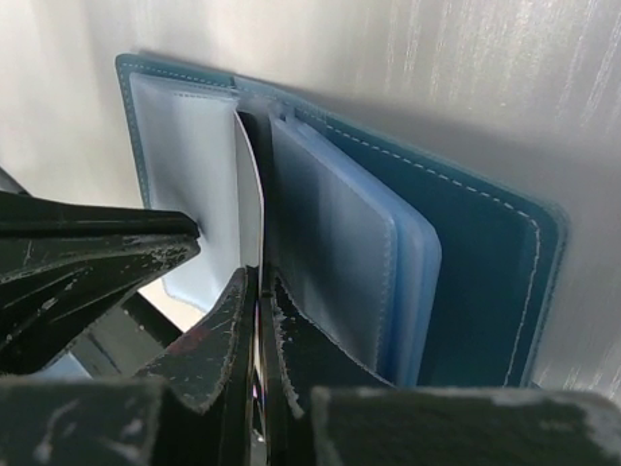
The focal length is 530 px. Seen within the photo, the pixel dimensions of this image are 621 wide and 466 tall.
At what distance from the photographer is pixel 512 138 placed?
10.3 centimetres

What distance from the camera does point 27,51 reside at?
0.813ft

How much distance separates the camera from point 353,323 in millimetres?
128

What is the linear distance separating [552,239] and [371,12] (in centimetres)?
6.0

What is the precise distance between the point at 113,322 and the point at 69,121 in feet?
0.425

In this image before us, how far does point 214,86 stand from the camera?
0.155m

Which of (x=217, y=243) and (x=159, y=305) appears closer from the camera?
(x=217, y=243)

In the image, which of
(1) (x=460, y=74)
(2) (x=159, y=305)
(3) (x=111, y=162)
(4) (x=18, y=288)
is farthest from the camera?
(2) (x=159, y=305)

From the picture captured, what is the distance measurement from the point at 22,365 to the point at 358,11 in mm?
162

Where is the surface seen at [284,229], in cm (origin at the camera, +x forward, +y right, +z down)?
(14.8, -0.7, -0.1)

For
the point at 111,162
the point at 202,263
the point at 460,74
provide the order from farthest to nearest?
the point at 111,162
the point at 202,263
the point at 460,74

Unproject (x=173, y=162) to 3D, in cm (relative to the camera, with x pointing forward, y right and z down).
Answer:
(18.0, -4.8, -2.5)

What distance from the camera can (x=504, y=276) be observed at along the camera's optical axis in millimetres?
115

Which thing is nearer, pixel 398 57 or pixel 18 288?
pixel 398 57

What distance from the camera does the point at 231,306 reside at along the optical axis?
0.359 ft

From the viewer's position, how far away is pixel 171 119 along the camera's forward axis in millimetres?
167

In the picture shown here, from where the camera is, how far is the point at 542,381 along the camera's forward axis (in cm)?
12.3

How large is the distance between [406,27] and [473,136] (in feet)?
0.087

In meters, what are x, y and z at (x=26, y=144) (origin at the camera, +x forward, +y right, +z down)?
(0.307, -0.173, -0.054)

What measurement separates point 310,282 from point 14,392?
0.111m

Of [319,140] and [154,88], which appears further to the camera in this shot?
[154,88]

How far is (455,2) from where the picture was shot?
9.9cm

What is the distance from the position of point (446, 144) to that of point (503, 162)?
0.013 metres
